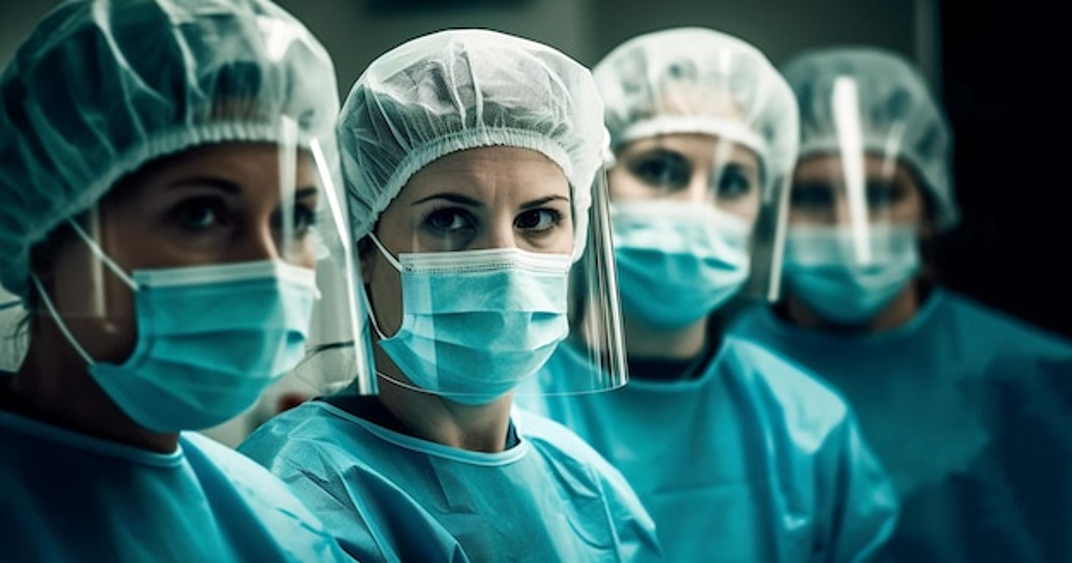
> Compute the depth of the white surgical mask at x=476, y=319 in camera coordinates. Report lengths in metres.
about 1.210 m
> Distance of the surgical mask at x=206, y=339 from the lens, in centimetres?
about 109.6 cm
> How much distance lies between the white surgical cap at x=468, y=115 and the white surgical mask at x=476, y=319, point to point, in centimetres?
about 13.5 cm
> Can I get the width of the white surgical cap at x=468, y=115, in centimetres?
about 17.6 cm
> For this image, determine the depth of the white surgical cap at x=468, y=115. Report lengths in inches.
about 47.2 in
